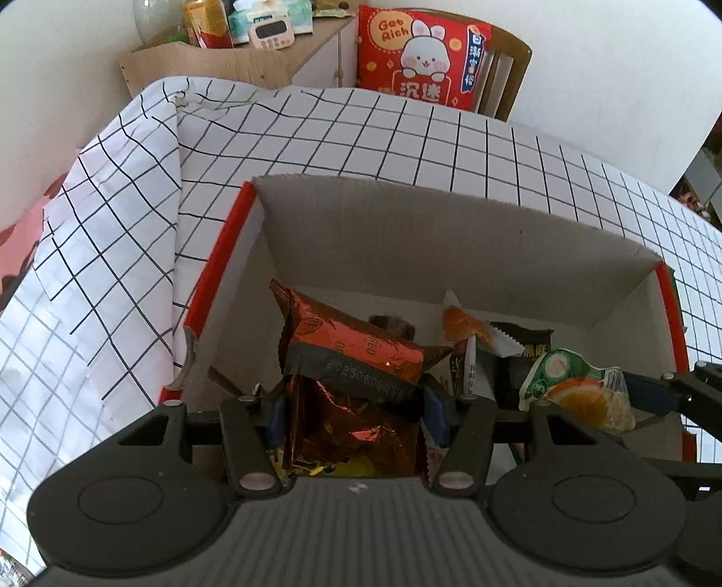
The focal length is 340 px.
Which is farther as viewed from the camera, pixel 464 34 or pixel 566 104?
pixel 566 104

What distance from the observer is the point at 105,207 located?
0.916 feet

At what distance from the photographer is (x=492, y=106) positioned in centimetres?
83.2

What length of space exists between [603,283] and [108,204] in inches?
18.13

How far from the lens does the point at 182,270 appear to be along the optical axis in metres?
0.271

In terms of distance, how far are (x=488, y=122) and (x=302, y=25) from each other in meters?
0.406

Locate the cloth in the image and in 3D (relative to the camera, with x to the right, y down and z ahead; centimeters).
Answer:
(343,136), at (-1.6, -19.1, 36.0)

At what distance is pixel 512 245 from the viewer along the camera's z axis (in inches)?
7.40

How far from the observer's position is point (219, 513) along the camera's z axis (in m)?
0.048

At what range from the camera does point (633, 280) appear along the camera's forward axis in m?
0.181

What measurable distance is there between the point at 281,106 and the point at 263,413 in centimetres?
41.4

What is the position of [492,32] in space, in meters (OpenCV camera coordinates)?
(0.365, -0.725, 0.642)

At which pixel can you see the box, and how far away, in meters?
[451, 244], 0.198 meters

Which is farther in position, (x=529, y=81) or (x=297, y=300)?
(x=529, y=81)

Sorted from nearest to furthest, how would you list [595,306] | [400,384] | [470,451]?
[470,451] < [400,384] < [595,306]

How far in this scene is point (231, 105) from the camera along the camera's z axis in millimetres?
394

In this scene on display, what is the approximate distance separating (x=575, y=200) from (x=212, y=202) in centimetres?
40.5

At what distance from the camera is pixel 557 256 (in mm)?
186

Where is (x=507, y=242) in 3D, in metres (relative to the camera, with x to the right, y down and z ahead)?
(0.090, -0.035, 0.187)
